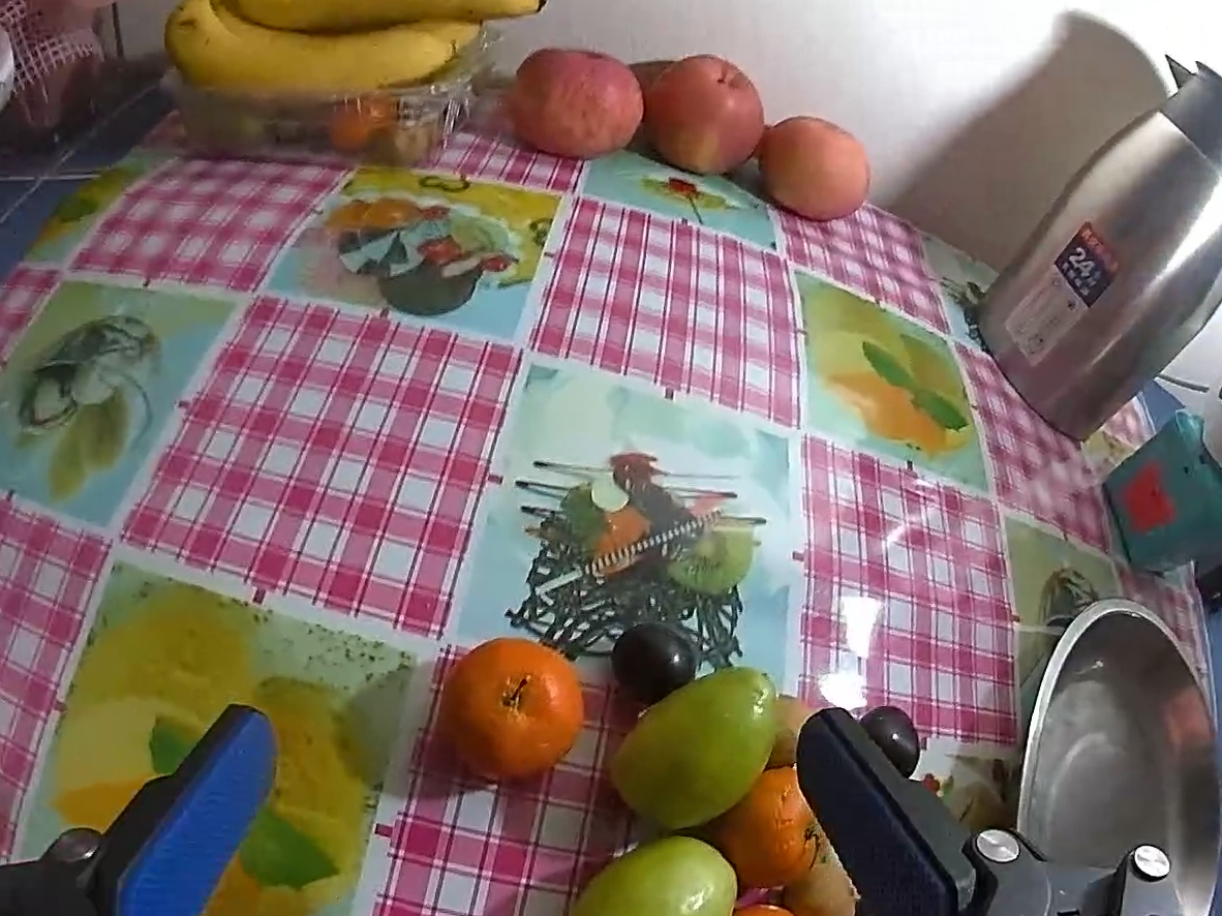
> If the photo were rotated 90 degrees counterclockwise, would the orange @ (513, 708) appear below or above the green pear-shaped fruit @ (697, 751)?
below
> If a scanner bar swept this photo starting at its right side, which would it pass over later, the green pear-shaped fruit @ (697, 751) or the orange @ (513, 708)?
the orange
